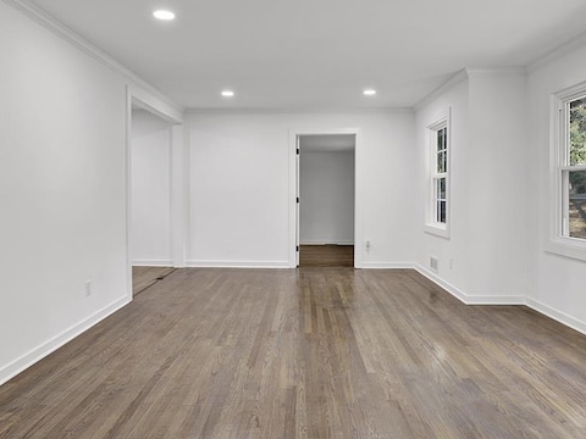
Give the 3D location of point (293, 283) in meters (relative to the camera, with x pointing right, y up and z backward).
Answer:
(0.01, -0.84, -5.68)

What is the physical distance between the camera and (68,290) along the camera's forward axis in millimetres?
3474

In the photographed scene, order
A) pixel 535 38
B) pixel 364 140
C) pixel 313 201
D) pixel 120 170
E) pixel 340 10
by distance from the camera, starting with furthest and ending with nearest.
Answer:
pixel 313 201 > pixel 364 140 > pixel 120 170 > pixel 535 38 > pixel 340 10

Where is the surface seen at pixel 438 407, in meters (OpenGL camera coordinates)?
(0.80, -1.03, -2.40)

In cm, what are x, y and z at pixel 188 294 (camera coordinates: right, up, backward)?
(-122, -87, -503)

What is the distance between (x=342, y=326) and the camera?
3.84 metres

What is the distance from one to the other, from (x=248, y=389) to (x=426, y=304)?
262cm

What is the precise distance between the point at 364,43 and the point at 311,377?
2744 millimetres

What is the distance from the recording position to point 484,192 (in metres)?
4.54

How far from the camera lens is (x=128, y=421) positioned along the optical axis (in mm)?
2253

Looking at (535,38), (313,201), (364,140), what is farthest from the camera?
(313,201)

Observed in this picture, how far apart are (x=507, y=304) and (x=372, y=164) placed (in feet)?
9.53

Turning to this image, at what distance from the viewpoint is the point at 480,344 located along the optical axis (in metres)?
3.39

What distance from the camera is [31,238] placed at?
2977 mm

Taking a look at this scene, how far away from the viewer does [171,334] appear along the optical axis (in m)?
3.62

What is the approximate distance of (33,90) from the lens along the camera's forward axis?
299cm

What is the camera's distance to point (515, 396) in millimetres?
2521

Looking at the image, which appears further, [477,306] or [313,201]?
[313,201]

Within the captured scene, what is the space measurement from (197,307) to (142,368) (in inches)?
60.5

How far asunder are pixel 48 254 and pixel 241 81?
2.86 metres

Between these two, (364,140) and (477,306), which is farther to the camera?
(364,140)

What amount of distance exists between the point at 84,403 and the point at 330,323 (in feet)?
6.91

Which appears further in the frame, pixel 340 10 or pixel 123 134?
pixel 123 134
